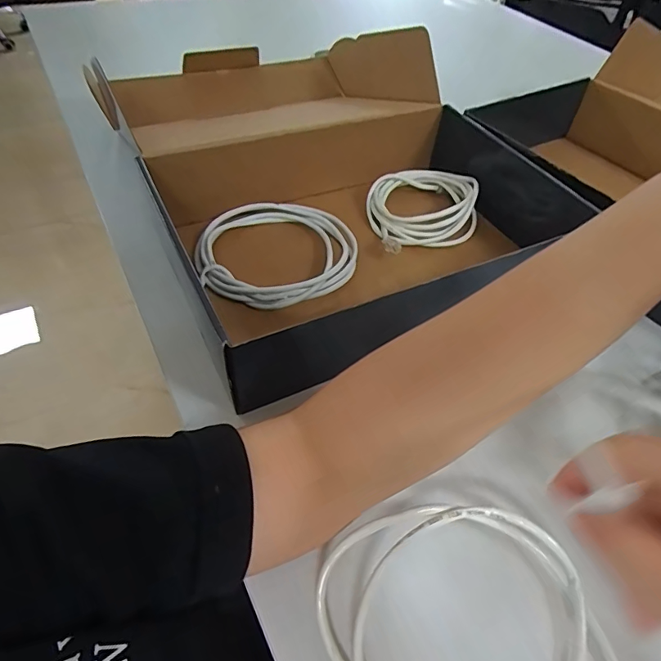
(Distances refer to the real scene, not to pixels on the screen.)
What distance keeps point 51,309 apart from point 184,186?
143.0 cm

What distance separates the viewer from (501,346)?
186 mm

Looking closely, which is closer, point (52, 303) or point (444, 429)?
point (444, 429)

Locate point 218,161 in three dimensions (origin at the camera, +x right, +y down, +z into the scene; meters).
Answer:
(-0.104, -0.157, 0.429)

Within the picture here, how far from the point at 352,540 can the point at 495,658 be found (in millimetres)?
100

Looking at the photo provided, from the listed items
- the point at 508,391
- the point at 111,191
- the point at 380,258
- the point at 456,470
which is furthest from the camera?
the point at 111,191

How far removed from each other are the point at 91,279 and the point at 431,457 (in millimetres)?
1625

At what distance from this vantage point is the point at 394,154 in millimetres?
533

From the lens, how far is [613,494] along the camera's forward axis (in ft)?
0.540

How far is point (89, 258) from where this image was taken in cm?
157.7

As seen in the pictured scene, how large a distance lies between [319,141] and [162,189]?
16.4 centimetres

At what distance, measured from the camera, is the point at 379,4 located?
1214 mm

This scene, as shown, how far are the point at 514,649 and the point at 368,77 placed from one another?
64.6cm

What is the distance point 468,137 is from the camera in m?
0.520

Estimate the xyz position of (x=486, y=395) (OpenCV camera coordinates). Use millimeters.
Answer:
(68, 28, 196)

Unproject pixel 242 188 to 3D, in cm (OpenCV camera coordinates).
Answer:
(-9.0, -14.5, 47.0)

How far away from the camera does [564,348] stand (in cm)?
18.0

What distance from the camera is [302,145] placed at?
464 millimetres

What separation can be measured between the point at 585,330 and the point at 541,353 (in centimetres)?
1.8

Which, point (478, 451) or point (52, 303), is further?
point (52, 303)

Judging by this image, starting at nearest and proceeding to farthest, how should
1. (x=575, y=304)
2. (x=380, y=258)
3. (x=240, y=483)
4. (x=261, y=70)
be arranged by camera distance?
(x=575, y=304) → (x=240, y=483) → (x=380, y=258) → (x=261, y=70)

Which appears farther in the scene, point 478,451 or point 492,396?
point 478,451

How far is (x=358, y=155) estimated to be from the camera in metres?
0.511
